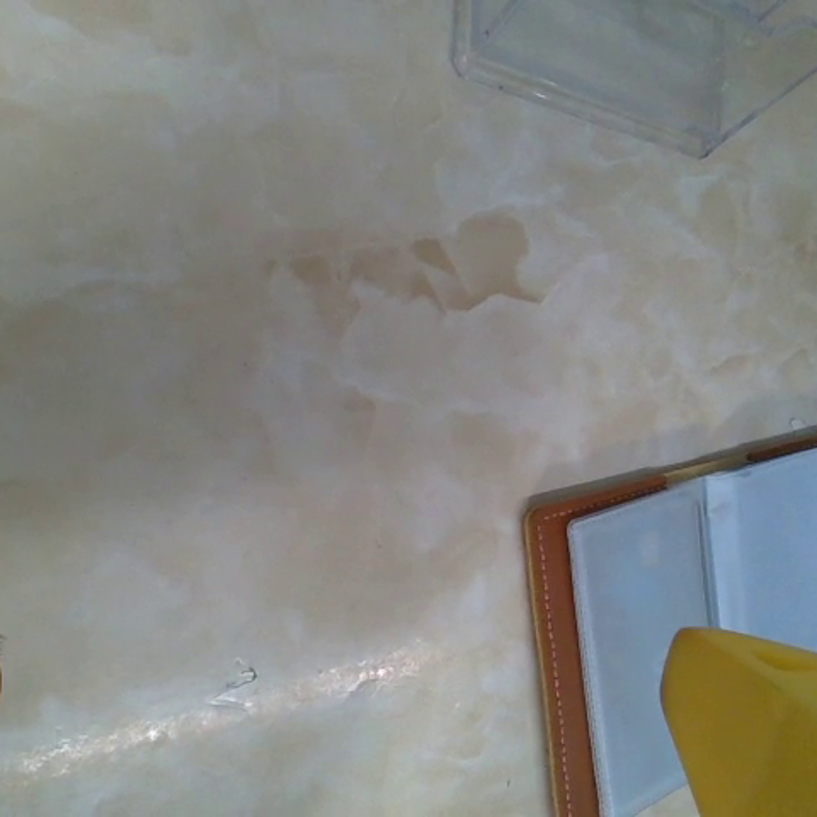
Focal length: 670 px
The lateral correction needed for the wallet at <737, 540> is to the right.
The wallet at <737, 540> lies ahead of the gripper tips, along the gripper axis, by 118 millimetres.
